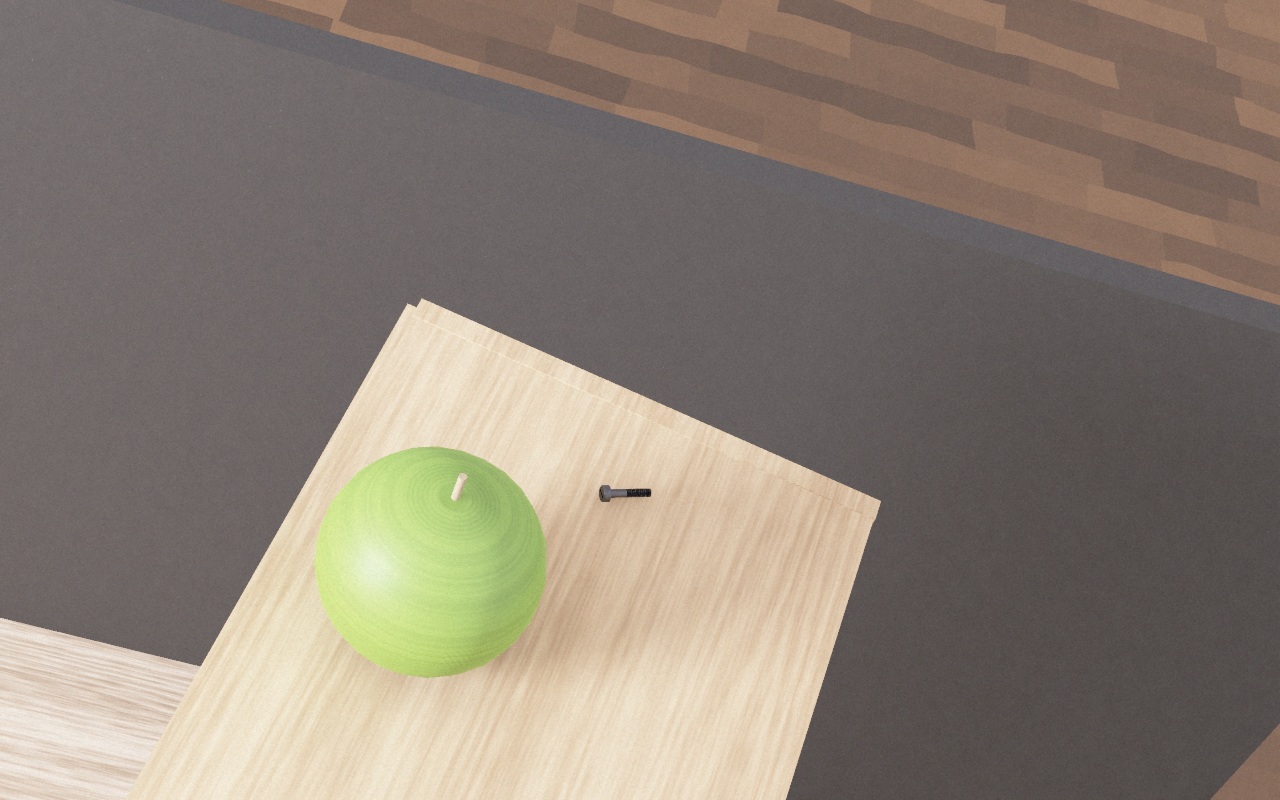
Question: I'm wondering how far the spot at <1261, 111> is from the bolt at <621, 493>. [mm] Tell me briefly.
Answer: Roughly 2777 millimetres in a straight line.

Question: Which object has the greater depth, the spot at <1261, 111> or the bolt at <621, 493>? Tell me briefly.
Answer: That's the spot at <1261, 111>.

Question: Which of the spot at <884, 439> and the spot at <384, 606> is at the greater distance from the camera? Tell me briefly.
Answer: Probably the spot at <884, 439>.

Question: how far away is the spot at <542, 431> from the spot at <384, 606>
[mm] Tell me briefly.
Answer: Roughly 136 millimetres in a straight line.

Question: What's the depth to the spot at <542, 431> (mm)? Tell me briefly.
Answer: 776 millimetres, roughly.

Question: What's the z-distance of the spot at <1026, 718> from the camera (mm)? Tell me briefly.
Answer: The depth is 1331 millimetres.

